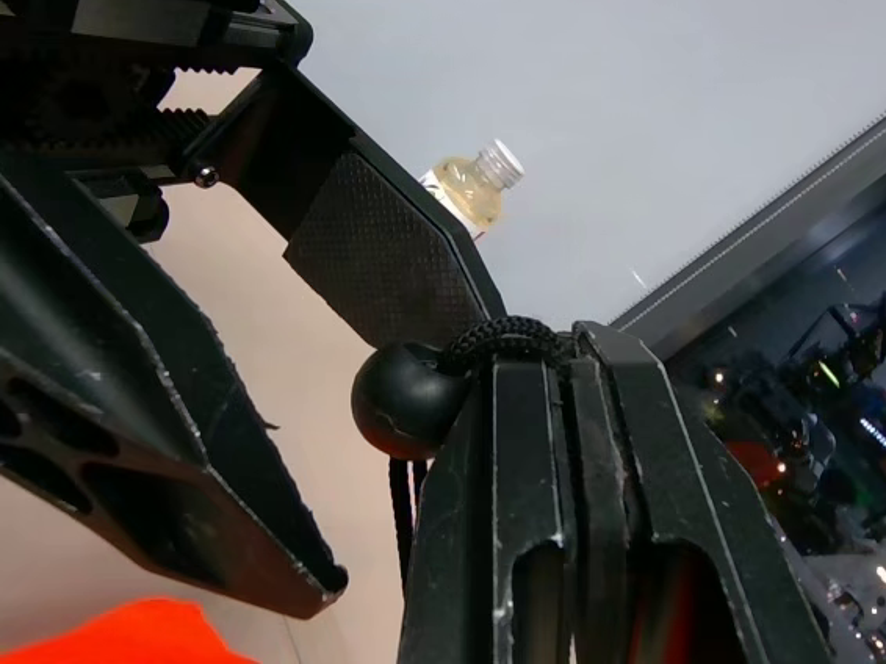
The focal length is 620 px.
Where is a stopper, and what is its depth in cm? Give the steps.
Position in the image: (399, 401)
Edge pixels: (378, 448), (432, 348)
Span in pixels = √((432 − 378)² + (448 − 348)²) = 114 px
Real span ≈ 1.5 cm
Depth = focal length × real span / span in pixels = 620 × 1.5 / 114 = 8.2 cm
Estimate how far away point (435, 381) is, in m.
0.082
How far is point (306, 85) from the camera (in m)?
0.123
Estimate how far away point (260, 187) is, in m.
0.130
